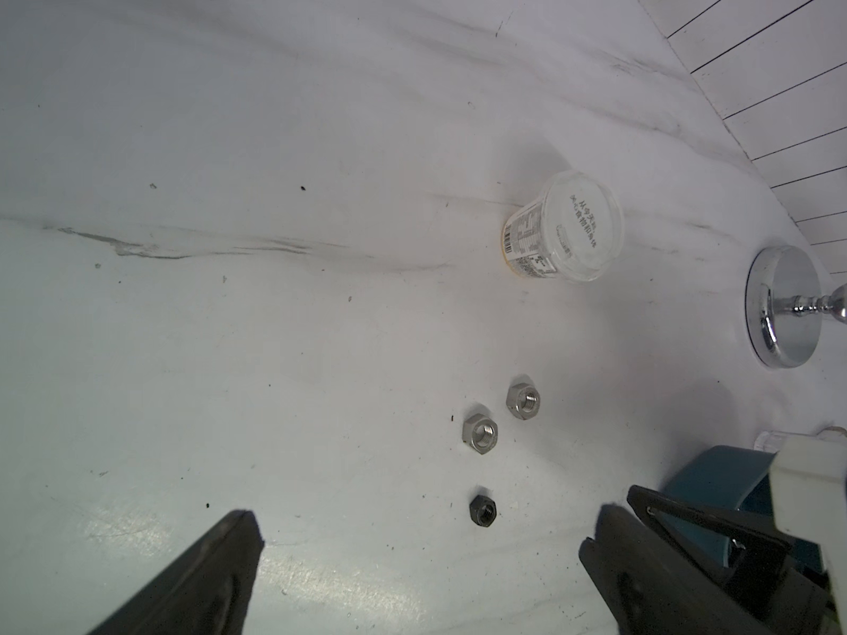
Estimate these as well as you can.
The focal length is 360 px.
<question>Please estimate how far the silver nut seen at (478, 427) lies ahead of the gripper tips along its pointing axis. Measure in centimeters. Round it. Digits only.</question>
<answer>14</answer>
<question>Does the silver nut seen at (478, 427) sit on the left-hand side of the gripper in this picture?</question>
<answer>No</answer>
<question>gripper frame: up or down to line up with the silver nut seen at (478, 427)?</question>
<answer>down</answer>
